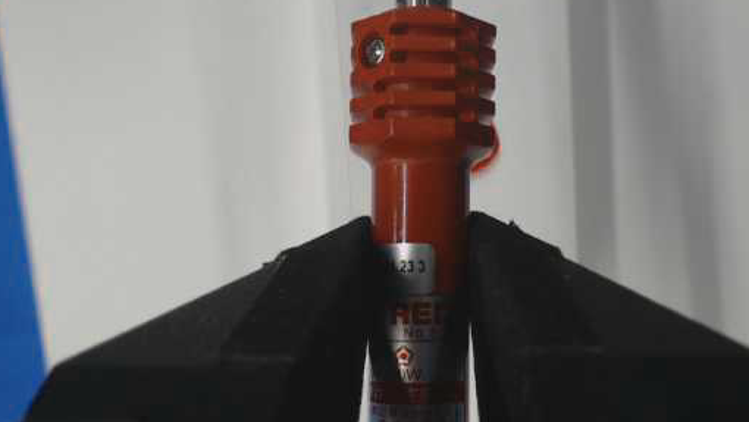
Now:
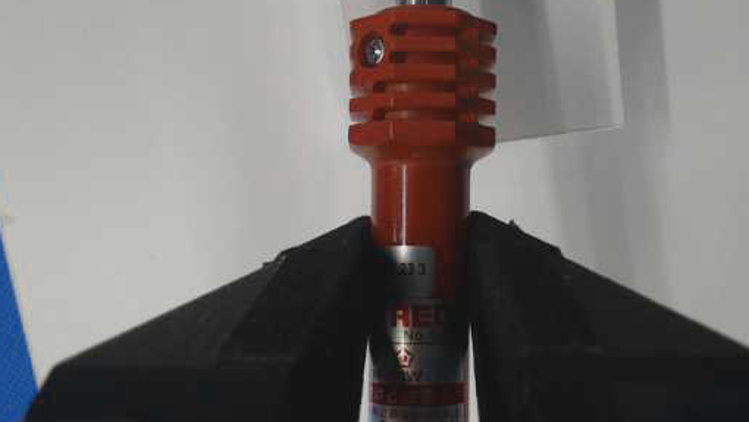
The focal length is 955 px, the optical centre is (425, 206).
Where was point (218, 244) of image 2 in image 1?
hidden
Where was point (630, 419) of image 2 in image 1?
on the gripper
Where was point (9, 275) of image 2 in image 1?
hidden
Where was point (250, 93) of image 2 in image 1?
hidden
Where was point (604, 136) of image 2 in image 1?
hidden
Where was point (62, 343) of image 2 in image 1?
out of view
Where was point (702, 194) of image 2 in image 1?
hidden
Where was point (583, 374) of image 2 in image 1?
on the gripper
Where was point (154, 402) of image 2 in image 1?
on the gripper
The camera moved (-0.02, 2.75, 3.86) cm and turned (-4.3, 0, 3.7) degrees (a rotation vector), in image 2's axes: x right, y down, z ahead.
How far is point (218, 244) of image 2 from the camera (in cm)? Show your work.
Same point in image 1: hidden, so can't triangulate
Depth ≈ 22.5 cm
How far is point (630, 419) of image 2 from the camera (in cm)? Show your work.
Same point in image 1: it moves with the camera, so can't triangulate
Depth ≈ 7.6 cm
